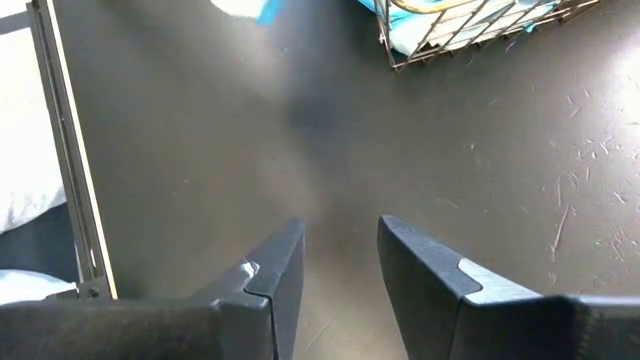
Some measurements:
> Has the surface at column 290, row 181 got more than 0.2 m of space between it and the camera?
Yes.
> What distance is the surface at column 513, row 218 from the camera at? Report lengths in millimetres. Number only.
265
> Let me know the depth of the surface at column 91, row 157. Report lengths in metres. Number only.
0.292
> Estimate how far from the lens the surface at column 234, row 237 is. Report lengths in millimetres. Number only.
276
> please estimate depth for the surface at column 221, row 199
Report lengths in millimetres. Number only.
281
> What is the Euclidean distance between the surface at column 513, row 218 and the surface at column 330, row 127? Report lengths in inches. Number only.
6.7
